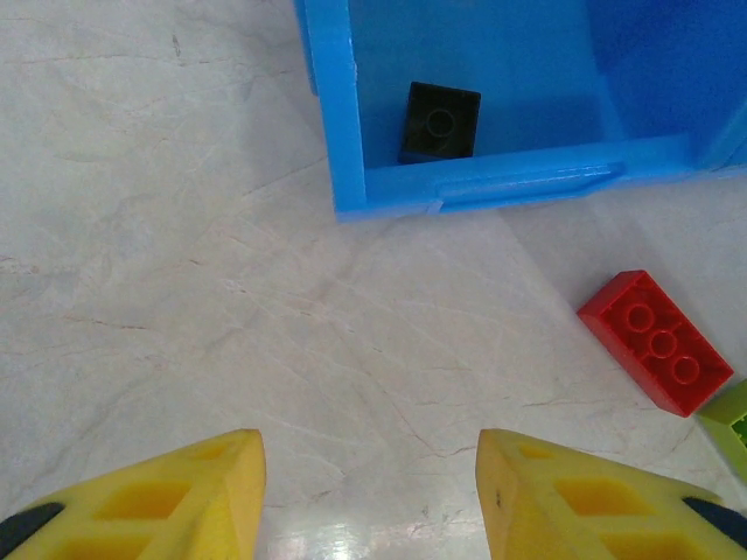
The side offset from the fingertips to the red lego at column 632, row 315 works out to 5 inches right.
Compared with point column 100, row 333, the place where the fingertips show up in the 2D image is lower.
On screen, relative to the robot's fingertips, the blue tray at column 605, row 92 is higher.
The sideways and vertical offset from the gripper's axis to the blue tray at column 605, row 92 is 5 inches right and 2 inches up.
